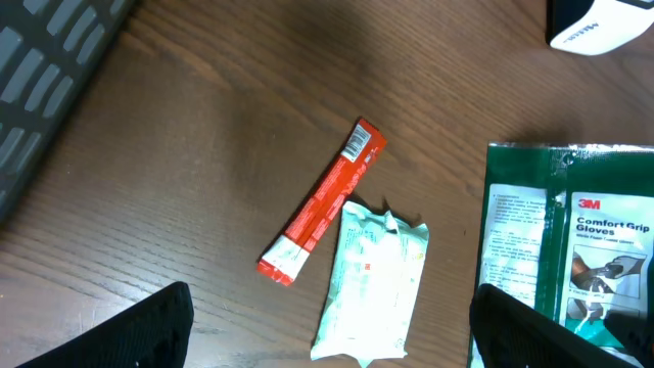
the spot at (243, 104) depth from viewpoint (centimetres)	27
the spot at (105, 294) depth (from camera) (centimetres)	24
the spot at (505, 115) depth (from camera) (centimetres)	35
measured depth of the spot at (358, 290) (centimetres)	27
Distance (the spot at (28, 189), the spot at (105, 294)) (centimetres)	9
estimated 3D distance, the spot at (524, 277) to the spot at (505, 115) (centimetres)	17
distant one of the spot at (28, 189), the spot at (524, 277)	spot at (524, 277)
